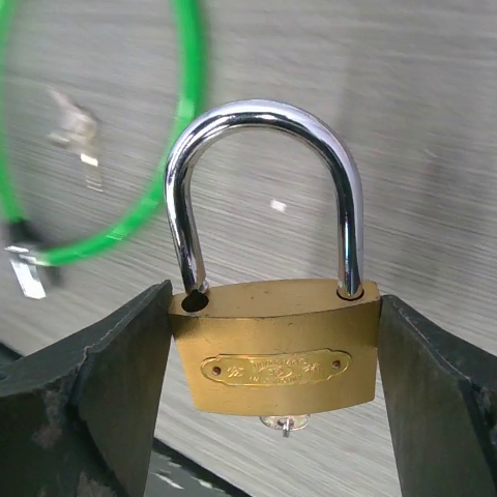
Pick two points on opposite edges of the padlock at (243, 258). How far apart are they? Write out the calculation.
Actual size ≈ 5.5 cm
Edge pixels: (178, 261), (361, 254)
Size in the image = √((361 − 178)² + (261 − 254)²) = 183 px
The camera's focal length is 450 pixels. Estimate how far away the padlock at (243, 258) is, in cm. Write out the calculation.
Distance = focal length × actual size ÷ size in the image = 450 × 5.5 ÷ 183 = 13.5 cm
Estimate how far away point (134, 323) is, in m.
0.11
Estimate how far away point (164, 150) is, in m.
0.27
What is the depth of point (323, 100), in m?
0.22
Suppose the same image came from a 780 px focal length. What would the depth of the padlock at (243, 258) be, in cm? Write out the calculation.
Distance = focal length × actual size ÷ size in the image = 780 × 5.5 ÷ 183 = 23.4 cm
